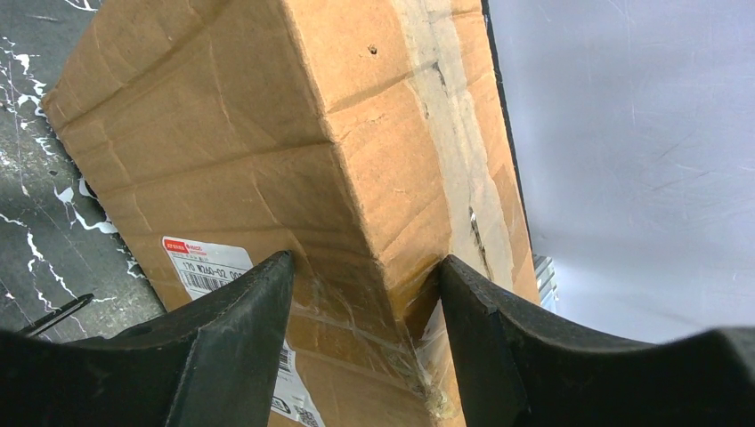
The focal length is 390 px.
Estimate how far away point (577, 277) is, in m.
0.676
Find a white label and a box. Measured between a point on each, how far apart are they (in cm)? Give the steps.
White label: at (208, 262), depth: about 18.8 cm
Box: at (276, 124), depth: about 11.6 cm
Gap in the image plane: about 7.1 cm
Depth gap = 18.8 - 11.6 = 7.2 cm
Total distance = sqrt(gap in the image plane^2 + depth gap^2) = sqrt(7.1^2 + 7.2^2) = 10.1 cm
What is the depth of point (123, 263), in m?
0.264
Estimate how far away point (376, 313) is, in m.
0.128
